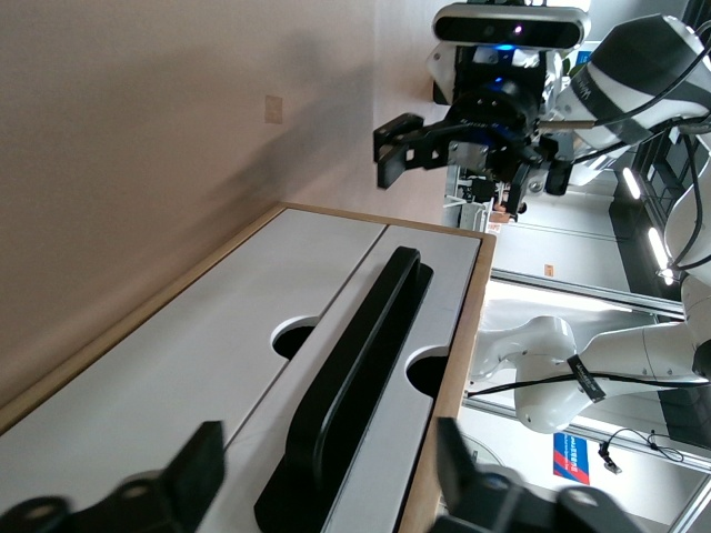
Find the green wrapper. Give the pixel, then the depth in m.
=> not visible
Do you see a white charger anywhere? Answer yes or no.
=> no
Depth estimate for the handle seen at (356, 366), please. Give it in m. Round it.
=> 0.20
